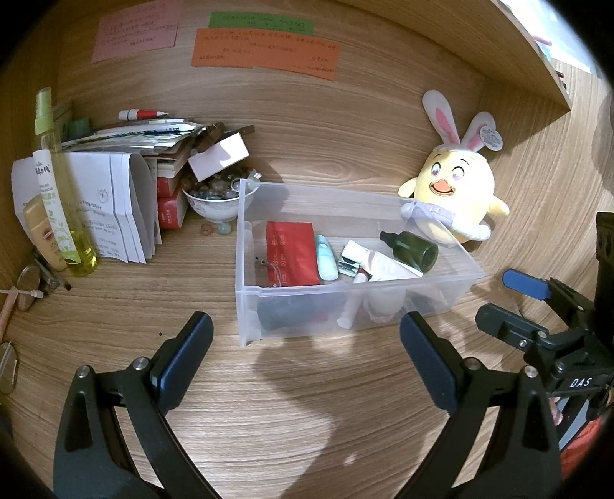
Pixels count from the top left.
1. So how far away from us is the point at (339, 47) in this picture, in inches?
It's about 10.0 inches away.
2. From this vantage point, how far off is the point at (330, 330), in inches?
Its depth is about 8.2 inches.
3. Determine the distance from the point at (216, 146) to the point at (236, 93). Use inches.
About 3.9 inches apart.
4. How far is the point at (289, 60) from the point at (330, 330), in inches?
approx 13.8 inches
